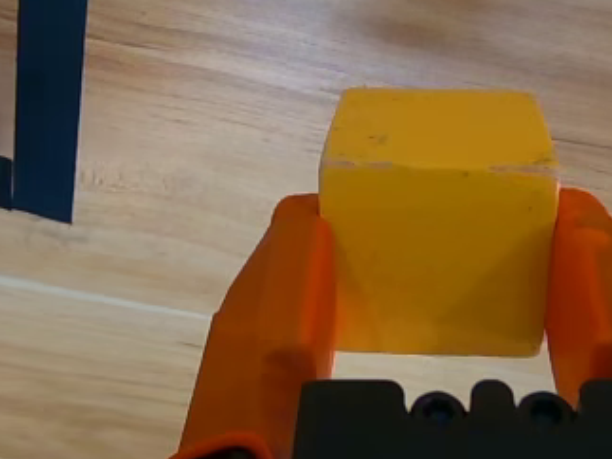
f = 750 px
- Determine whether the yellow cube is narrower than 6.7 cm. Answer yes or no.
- yes
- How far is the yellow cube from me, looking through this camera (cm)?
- 12.6 cm
